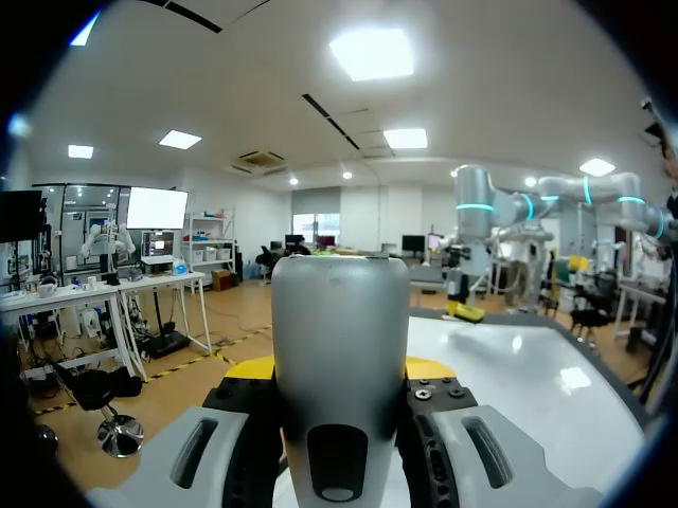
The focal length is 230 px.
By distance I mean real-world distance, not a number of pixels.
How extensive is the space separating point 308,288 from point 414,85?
2531mm

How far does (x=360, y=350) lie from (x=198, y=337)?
255.8 cm

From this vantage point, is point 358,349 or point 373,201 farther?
point 373,201

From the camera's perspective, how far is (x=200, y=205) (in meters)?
3.95

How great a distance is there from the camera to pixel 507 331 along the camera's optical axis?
1.812 feet

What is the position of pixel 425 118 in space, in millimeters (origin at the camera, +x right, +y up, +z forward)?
(1031, 1840, 2298)

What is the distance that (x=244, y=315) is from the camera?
9.045 feet

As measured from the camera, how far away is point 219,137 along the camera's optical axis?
266.6 cm

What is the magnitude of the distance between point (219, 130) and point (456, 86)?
3.08m

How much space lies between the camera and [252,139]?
2934 millimetres

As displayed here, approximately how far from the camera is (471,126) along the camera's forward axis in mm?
2238

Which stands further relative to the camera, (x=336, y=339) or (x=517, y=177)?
(x=517, y=177)

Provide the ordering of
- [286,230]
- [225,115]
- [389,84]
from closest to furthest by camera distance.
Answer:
[389,84]
[225,115]
[286,230]

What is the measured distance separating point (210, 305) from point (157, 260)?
5.959 feet

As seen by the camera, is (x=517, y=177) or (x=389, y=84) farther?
(x=517, y=177)

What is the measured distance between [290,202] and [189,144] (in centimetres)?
345.9

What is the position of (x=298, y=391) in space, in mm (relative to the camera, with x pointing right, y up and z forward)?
(-16, -46, 69)

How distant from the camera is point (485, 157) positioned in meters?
3.02

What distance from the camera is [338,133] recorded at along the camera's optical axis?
9.732 ft

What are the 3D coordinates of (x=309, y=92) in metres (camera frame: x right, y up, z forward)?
(-0.374, 1.839, 1.903)

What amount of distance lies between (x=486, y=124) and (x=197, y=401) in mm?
4041

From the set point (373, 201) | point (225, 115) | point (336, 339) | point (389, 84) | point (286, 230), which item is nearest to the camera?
point (336, 339)

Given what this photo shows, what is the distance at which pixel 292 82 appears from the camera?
1.69 metres
